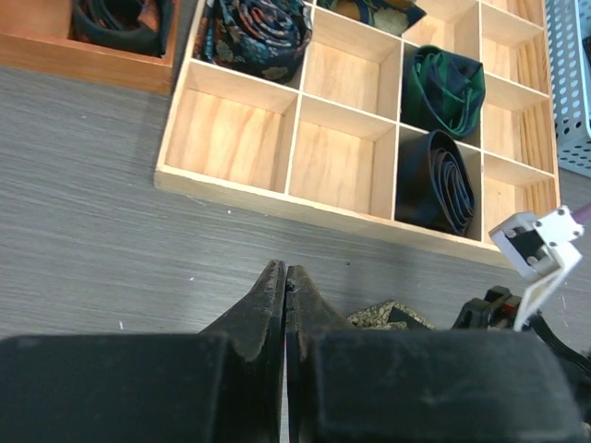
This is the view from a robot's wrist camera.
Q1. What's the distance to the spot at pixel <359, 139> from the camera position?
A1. I'd say 44.9 cm.

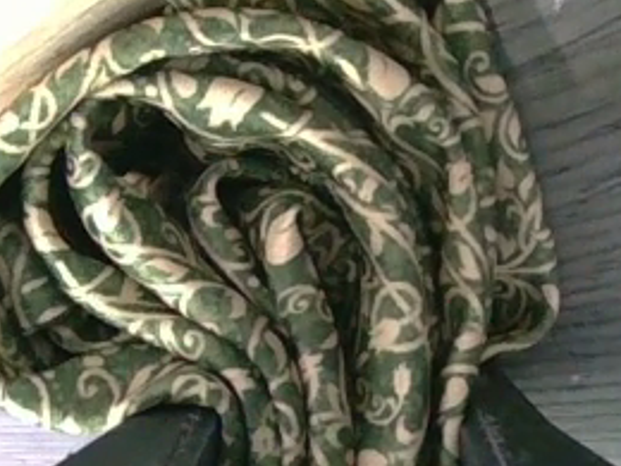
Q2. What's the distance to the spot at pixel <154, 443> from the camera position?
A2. I'd say 10.3 cm.

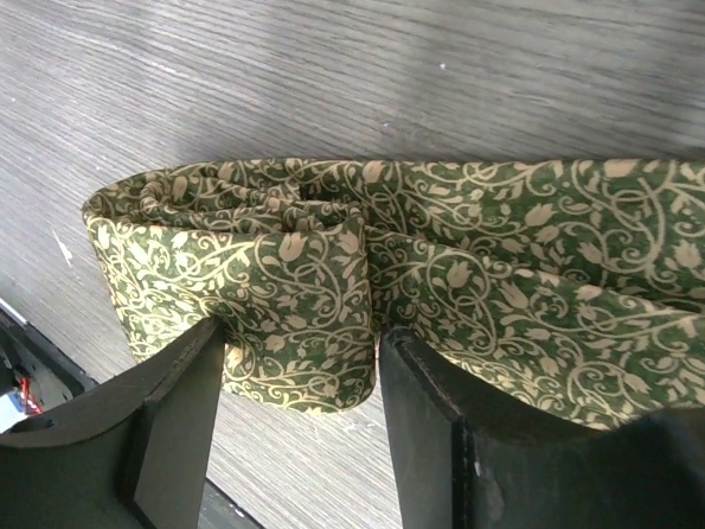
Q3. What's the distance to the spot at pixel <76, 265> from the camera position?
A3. I'd say 27.3 cm.

